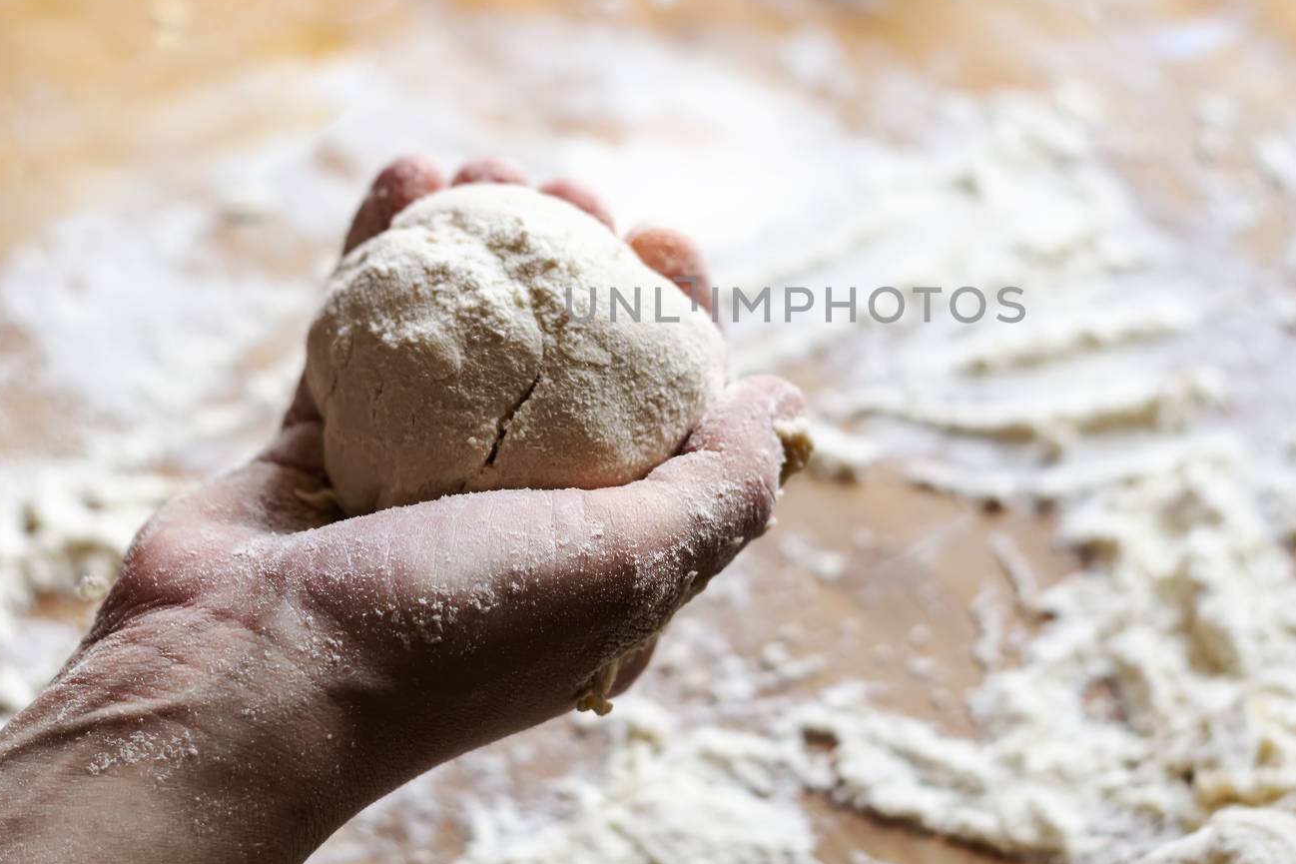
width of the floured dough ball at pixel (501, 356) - 0.088 m.
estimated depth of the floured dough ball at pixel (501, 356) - 0.397 m.
